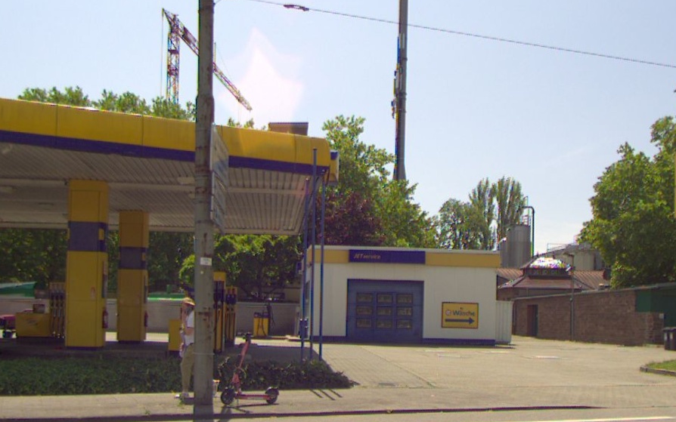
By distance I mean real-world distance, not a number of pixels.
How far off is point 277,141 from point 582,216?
119 feet

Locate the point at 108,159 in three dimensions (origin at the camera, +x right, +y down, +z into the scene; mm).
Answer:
(-5663, -1197, 18432)

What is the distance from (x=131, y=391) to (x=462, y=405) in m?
5.82

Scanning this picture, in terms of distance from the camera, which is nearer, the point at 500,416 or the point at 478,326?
the point at 500,416

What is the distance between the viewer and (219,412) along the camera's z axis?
36.2 ft

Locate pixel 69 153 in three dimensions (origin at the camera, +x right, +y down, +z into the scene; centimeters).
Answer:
(-649, -131, 1800)

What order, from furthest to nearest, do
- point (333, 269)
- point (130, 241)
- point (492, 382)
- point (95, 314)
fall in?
point (333, 269) > point (130, 241) > point (95, 314) > point (492, 382)

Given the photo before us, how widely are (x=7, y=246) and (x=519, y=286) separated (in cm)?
4118

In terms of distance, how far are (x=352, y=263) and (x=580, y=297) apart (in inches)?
776

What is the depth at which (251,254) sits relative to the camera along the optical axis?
150 ft

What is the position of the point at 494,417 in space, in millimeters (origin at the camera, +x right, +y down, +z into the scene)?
(2393, 3042, 11197)

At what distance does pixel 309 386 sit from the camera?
1422cm

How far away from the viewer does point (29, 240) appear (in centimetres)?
5714

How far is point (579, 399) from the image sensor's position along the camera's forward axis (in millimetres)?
14202

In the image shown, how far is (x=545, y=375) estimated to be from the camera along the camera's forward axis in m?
19.3

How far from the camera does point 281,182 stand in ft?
68.3

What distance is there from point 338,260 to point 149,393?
24.2 meters

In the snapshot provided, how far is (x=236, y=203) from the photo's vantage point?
26519mm

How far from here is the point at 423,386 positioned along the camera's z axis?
1487cm

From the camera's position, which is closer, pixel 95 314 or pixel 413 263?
pixel 95 314

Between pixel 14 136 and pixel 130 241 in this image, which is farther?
pixel 130 241

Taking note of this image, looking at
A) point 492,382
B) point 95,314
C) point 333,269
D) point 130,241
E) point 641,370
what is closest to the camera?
point 492,382

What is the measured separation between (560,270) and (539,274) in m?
2.37
